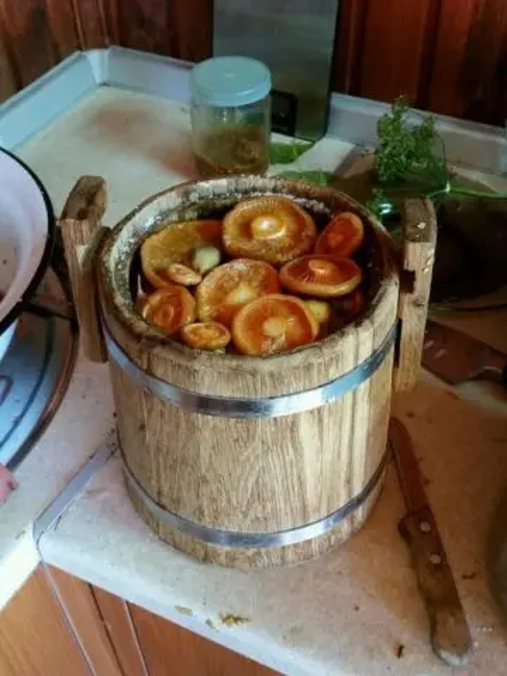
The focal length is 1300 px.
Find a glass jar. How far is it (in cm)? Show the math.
Pixel: (230, 116)
Endpoints: (228, 175), (230, 57)
Size in the image = sqrt((230 - 228)^2 + (175 - 57)^2) = 118 px
Real size: about 13.5 cm
Depth = focal length * real size / size in the image = 1300 * 13.5 / 118 = 148.7 cm
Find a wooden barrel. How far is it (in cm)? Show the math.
Pixel: (255, 410)
Endpoints: (233, 179), (272, 565)
Size in the image = sqrt((272 - 233)^2 + (565 - 179)^2) = 388 px
Real size: about 29.7 cm
Depth = focal length * real size / size in the image = 1300 * 29.7 / 388 = 99.5 cm
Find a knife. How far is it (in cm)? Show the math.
Pixel: (428, 556)
Endpoints: (392, 418), (457, 664)
Size in the image = sqrt((457 - 392)^2 + (664 - 418)^2) = 254 px
Real size: about 21.1 cm
Depth = focal length * real size / size in the image = 1300 * 21.1 / 254 = 108.0 cm
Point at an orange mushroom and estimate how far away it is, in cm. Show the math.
Pixel: (268, 230)
Endpoints: (224, 228), (316, 231)
Size in the image = sqrt((316 - 224)^2 + (231 - 228)^2) = 92 px
Real size: about 7.3 cm
Depth = focal length * real size / size in the image = 1300 * 7.3 / 92 = 103.2 cm
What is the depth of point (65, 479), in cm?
117.4
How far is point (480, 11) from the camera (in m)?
1.425
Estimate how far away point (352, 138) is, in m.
1.580
